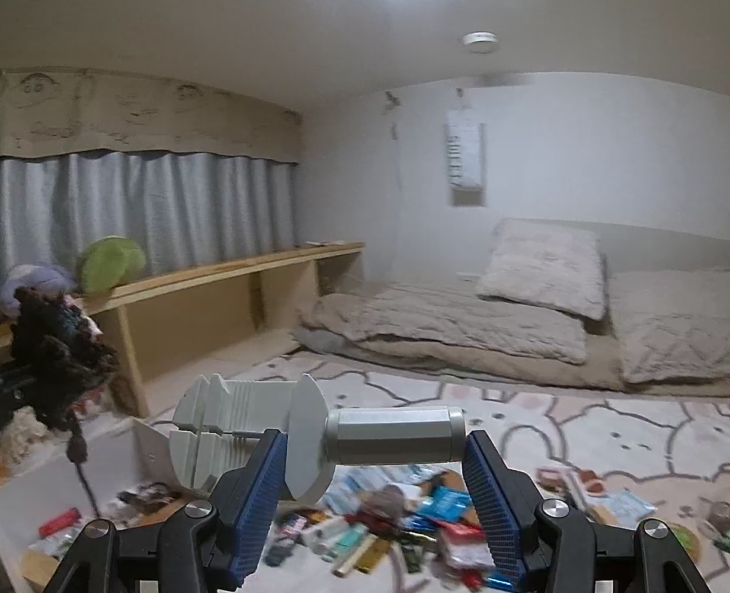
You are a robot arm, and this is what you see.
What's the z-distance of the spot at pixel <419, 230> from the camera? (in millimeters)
Somewhere near 1381 mm.
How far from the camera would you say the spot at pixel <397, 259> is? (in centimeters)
Close to 144.5 cm.
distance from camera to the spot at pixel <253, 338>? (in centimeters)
The spot at pixel <253, 338> sits about 121.9 cm away.
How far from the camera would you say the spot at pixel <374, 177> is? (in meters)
That's 1.420 m.
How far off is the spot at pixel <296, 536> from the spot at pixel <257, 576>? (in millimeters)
The distance is about 81 mm.
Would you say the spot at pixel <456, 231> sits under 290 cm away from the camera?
Yes.
